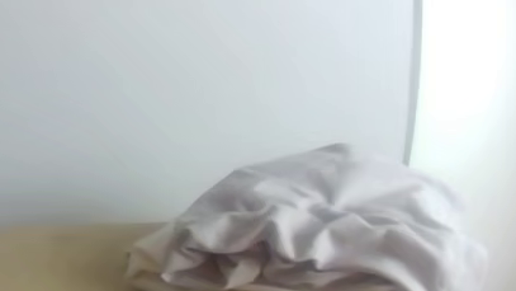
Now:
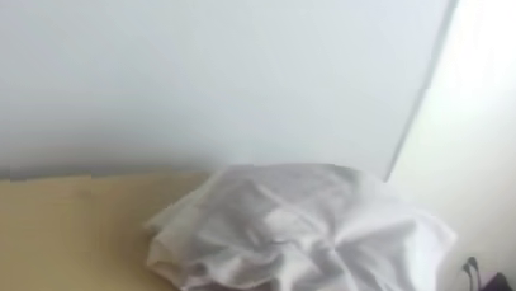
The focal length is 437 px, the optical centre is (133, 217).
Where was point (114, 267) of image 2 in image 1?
[91, 287]
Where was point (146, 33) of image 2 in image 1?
[131, 91]
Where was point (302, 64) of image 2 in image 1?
[286, 120]
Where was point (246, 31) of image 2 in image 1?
[227, 87]
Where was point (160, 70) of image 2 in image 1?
[146, 131]
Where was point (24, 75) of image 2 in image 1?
[15, 134]
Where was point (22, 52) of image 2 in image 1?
[14, 110]
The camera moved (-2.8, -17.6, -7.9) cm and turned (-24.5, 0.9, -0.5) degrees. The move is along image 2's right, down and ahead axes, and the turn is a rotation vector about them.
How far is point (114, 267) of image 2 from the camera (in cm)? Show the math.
Same point in image 1: (91, 287)
Lens distortion: small
Without the rotation = (91, 287) rotated by (24.5, -0.9, 0.5) degrees = (83, 96)
Disparity in y = 96 - 267 = -171 px
Pixels from centre = 96 - 217 = -121 px
Depth = (focal length × move down - pixels from centre × move ahead) / disparity = (437 × (-17.6) - (-121) × (-7.9)) / (-171) = (-7691.2 - 955.9) / (-171) = -8647.1 / (-171) = 50.6 cm
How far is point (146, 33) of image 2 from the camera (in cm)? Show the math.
Same point in image 1: (131, 91)
Lens distortion: too large to triangulate
Depth by eye ≈ 58.3 cm
